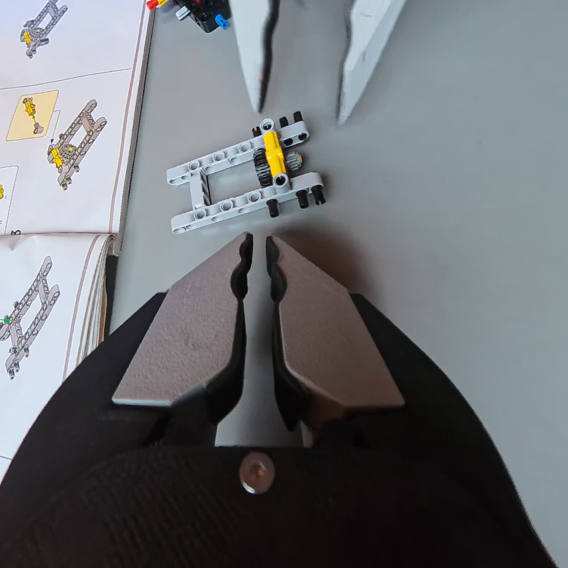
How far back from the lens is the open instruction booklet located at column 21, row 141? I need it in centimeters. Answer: 19
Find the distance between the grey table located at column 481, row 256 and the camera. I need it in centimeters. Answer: 15
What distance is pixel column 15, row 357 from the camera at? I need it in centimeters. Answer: 15
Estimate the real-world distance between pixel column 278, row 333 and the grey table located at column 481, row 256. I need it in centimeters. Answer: 12
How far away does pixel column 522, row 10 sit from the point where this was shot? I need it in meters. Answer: 0.18
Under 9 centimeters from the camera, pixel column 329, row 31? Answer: no
